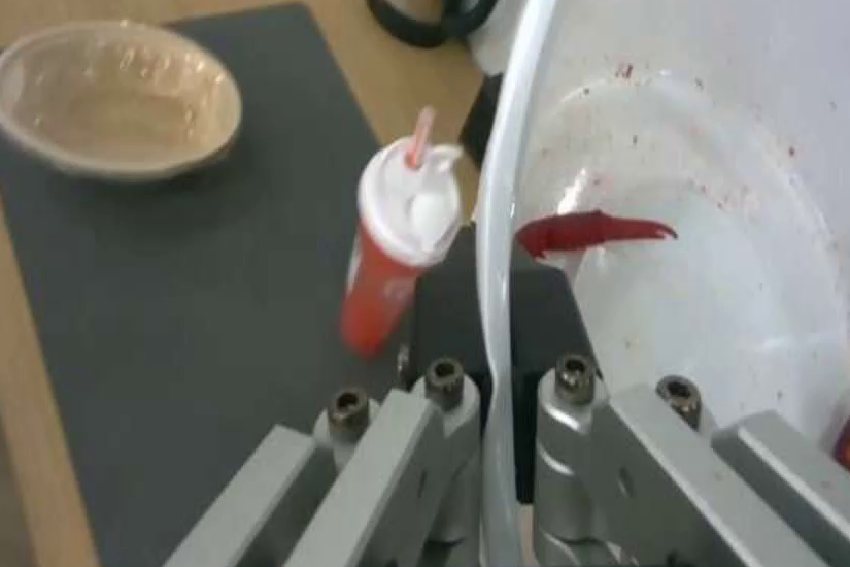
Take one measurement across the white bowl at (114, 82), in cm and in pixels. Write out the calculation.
True size ≈ 15.3 cm
Edges: (114, 22), (114, 179)
Apparent size = 179 − 22 = 157 px
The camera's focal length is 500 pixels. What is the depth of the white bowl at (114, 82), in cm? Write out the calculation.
Depth = focal length × true size ÷ apparent size = 500 × 15.3 ÷ 157 = 48.7 cm
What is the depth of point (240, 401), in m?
0.479
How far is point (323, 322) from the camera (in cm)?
54.6
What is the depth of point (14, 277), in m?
0.450
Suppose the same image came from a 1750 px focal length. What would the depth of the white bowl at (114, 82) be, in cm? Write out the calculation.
Depth = focal length × true size ÷ apparent size = 1750 × 15.3 ÷ 157 = 170.5 cm
